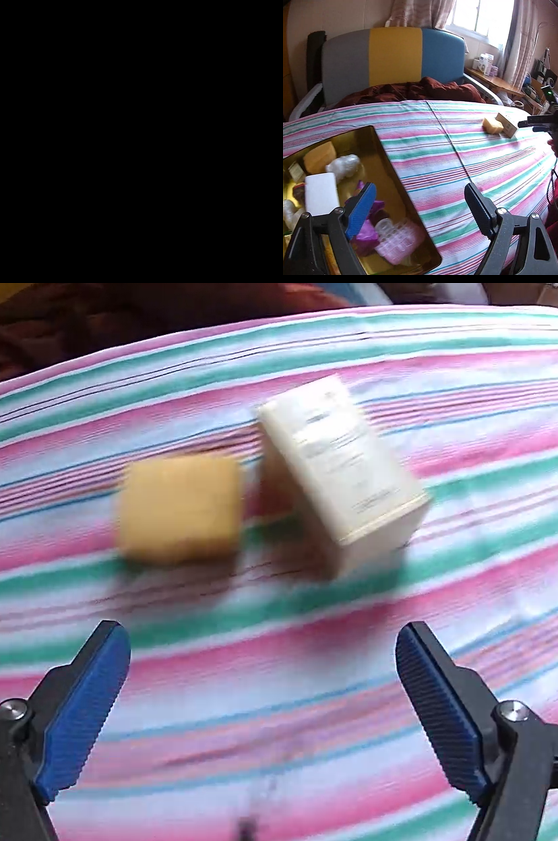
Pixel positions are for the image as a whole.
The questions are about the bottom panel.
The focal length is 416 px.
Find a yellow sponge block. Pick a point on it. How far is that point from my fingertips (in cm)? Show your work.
Where the fingertips would meet: at (265, 626), depth ≈ 12.9 cm
Yellow sponge block: at (181, 507), depth ≈ 21.0 cm
Forward = object depth - fingertip depth = 21.0 - 12.9 = 8.1 cm
Right of the fingertips ≈ -4.2 cm
Down from the fingertips ≈ -3.9 cm
Straight-line distance = sqrt(forward^2 + right^2 + down^2) = sqrt(8.1^2 + (-4.2)^2 + (-3.9)^2) = 9.9 cm
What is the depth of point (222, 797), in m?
0.17
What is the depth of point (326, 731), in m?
0.18
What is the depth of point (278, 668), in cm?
19.9
